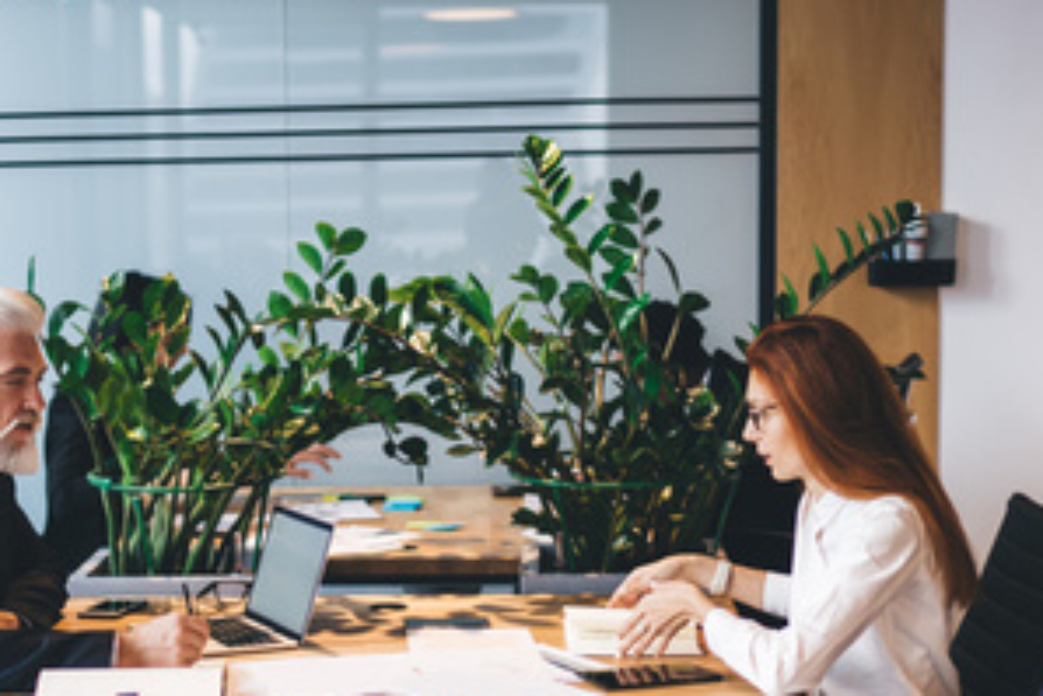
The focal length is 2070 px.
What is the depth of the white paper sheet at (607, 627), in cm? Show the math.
Endpoints: (563, 630), (698, 638)
Actual size ≈ 23.2 cm
Size in pixels = √((698 - 563)² + (638 - 630)²) = 135 px
Distance from the camera = focal length · actual size / size in pixels = 2070 · 23.2 / 135 = 355.7 cm
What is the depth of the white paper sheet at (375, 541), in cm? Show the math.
Endpoints: (332, 541), (410, 538)
Actual size ≈ 17.9 cm
Size in pixels = √((410 - 332)² + (541 - 538)²) = 78 px
Distance from the camera = focal length · actual size / size in pixels = 2070 · 17.9 / 78 = 475.0 cm
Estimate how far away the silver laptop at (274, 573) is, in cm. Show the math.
Endpoints: (291, 508), (251, 652)
Actual size ≈ 26.1 cm
Size in pixels = √((291 - 251)² + (652 - 508)²) = 149 px
Distance from the camera = focal length · actual size / size in pixels = 2070 · 26.1 / 149 = 362.6 cm
